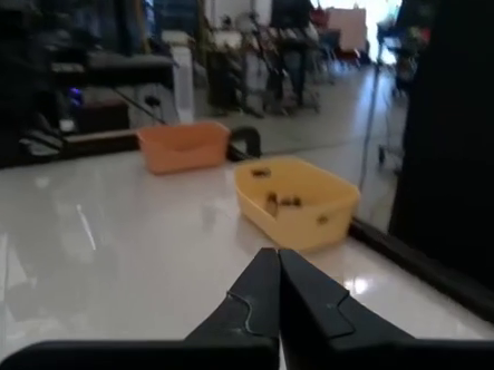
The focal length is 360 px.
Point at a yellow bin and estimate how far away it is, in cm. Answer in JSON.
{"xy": [307, 223], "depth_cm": 37.6}
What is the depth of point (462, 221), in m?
1.382
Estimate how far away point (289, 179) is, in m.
0.508
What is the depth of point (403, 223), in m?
1.665
